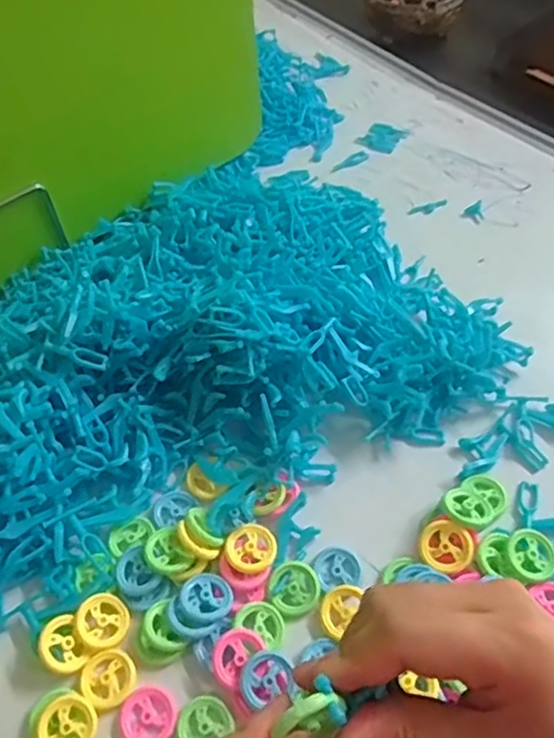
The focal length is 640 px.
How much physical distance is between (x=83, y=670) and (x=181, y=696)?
0.182ft

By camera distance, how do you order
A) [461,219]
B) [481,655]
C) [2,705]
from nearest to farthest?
[481,655]
[2,705]
[461,219]

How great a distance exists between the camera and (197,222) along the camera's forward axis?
0.499 m

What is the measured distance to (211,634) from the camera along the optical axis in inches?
13.89

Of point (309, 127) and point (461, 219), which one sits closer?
point (461, 219)

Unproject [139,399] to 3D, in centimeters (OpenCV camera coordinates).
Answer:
(-8.9, 2.0, 41.3)

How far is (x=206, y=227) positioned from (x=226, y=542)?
0.832 feet

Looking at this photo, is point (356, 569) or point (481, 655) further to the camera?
point (356, 569)

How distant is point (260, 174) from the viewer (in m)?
0.603

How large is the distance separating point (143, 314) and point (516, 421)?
258 mm

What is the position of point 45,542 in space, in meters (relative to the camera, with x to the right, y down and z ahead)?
(-0.136, 0.102, 0.374)

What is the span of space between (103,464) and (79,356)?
70mm

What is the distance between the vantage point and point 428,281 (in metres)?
0.502

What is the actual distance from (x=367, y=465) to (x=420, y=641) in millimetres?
201

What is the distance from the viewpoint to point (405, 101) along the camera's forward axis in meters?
0.675

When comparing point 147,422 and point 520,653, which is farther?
point 147,422

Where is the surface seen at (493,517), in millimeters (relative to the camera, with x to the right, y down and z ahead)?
(126, 87, 377)

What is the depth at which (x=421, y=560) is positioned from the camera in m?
0.374

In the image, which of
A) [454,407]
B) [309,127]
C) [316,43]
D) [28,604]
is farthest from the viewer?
[316,43]

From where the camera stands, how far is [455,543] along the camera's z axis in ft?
1.220

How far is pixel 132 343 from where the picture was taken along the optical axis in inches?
16.29

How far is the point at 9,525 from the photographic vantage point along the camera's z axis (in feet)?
1.224

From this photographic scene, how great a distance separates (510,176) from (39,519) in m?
0.491
